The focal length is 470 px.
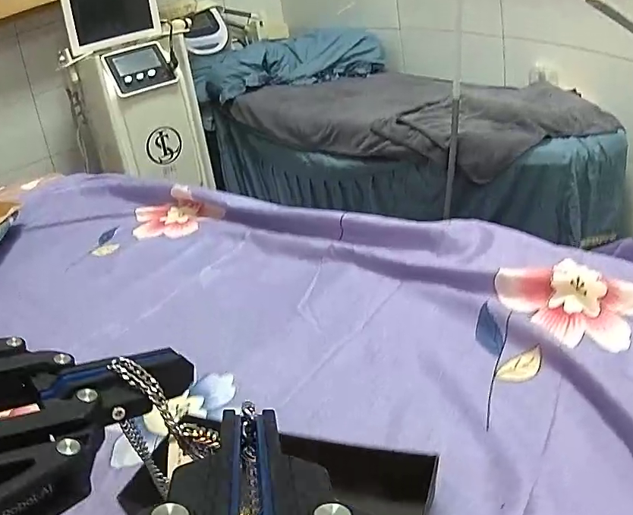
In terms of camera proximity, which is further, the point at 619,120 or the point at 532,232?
the point at 619,120

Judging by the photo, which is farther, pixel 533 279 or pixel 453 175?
pixel 453 175

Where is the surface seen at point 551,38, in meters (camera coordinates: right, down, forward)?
(0.776, -0.709, 1.250)

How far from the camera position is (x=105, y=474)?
329 mm

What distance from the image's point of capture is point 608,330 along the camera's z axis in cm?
38.4

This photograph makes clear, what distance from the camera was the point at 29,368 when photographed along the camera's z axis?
0.483ft

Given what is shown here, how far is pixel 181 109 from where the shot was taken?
5.150 ft

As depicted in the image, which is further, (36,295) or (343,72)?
(343,72)

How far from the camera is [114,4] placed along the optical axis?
56.18 inches

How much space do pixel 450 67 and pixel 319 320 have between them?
5.125 ft

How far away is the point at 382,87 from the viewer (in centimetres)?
163.4

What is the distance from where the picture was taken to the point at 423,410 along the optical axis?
1.175 ft

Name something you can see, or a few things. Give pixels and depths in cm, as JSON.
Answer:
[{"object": "tray", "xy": [367, 472], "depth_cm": 29.3}]

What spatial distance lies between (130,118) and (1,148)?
0.744m

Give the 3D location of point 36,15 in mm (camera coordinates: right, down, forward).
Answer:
(-1122, -1070, 1522)

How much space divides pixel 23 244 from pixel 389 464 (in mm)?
774

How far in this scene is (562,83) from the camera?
128.1cm

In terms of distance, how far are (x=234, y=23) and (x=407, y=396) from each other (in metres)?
2.626
